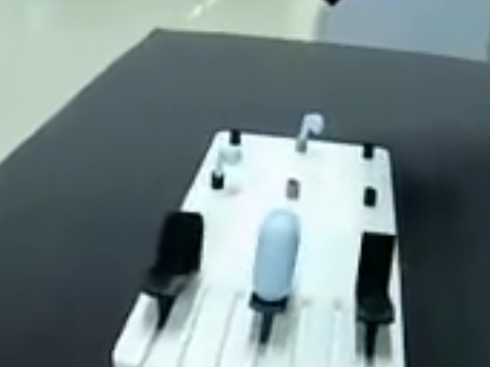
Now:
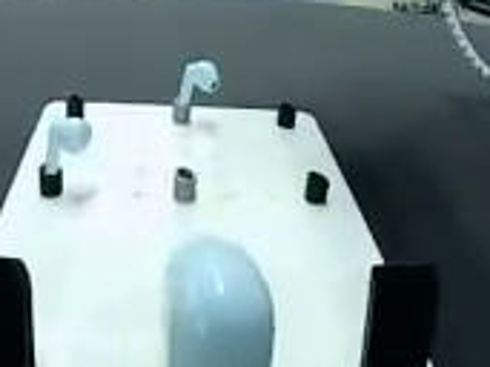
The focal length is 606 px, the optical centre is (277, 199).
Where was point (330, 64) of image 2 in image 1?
[427, 113]
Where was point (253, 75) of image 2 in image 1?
[364, 119]
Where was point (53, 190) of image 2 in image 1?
[218, 186]
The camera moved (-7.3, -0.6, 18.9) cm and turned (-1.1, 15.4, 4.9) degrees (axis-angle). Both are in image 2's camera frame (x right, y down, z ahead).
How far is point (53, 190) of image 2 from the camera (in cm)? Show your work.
Same point in image 1: (218, 186)
Lens distortion: too large to triangulate
Estimated depth ≈ 26.6 cm
